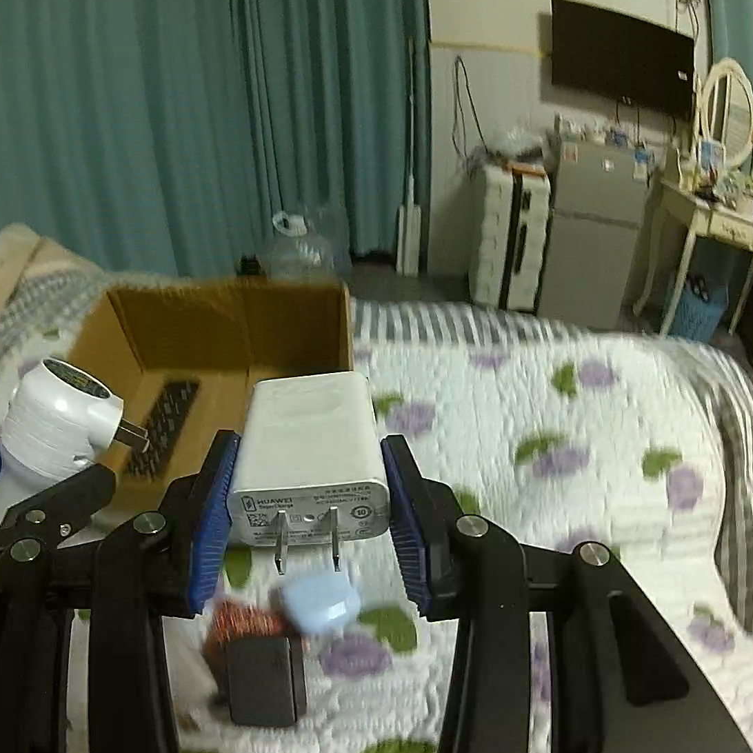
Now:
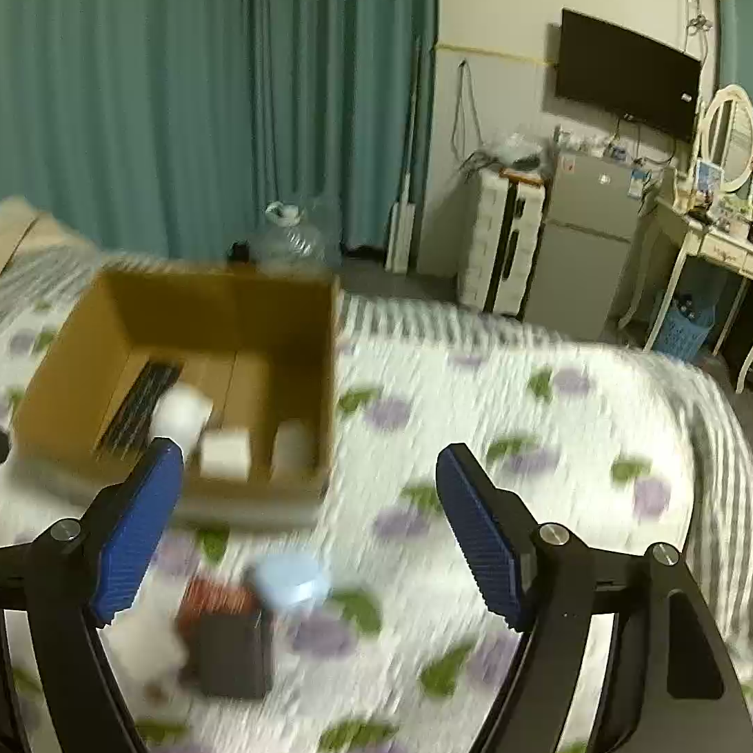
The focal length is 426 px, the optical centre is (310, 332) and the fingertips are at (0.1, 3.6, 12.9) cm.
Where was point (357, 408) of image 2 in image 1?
[378, 416]
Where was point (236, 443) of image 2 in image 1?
[256, 459]
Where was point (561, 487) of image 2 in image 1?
[593, 484]
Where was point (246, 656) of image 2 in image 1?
[277, 681]
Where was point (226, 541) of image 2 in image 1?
[250, 563]
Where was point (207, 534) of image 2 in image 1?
[229, 557]
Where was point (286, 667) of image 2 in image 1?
[319, 690]
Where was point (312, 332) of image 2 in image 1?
[325, 341]
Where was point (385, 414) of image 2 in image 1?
[407, 421]
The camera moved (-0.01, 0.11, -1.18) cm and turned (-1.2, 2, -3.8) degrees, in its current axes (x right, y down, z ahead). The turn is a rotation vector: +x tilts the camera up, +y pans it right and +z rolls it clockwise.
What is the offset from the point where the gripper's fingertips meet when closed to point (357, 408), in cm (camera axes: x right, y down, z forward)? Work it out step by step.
Match in image 1: (378, 416)
Lens distortion: small
Corrected for the turn = (378, 416) rotated by (1.2, -2, 3.8) degrees = (357, 410)
Disparity in y = 410 - 408 = 2 px, too small to triangulate
Depth by eye ≈ 39.0 cm
Right of the camera = (x - centre x) * depth / focal length = (357 - 310) * 39.0 / 426 = 4.3 cm
Down from the camera = (y - centre y) * depth / focal length = (408 - 332) * 39.0 / 426 = 7.0 cm
From the fingertips = (right, down, depth) - fingertips = (4.3, 7.0, 39.0) - (0.1, 3.6, 12.9) = (4.2, 3.4, 26.1) cm
If I closed now, would that point be between the fingertips? no
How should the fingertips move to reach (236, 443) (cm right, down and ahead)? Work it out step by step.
Match in image 1: (256, 459)
Lens distortion: small
Corrected for the turn = (256, 459) rotated by (1.2, -2, 3.8) degrees = (233, 446)
Disparity in x = 233 - 236 = -3 px, too small to triangulate
Depth by eye ≈ 33.5 cm
Right of the camera ≈ -6.0 cm
Down from the camera ≈ 9.0 cm
From the fingertips = (right, down, depth) - fingertips = (-6.0, 9.0, 33.5) - (0.1, 3.6, 12.9) = (-6.1, 5.4, 20.6) cm
If I closed now, would that point be between the fingertips? no
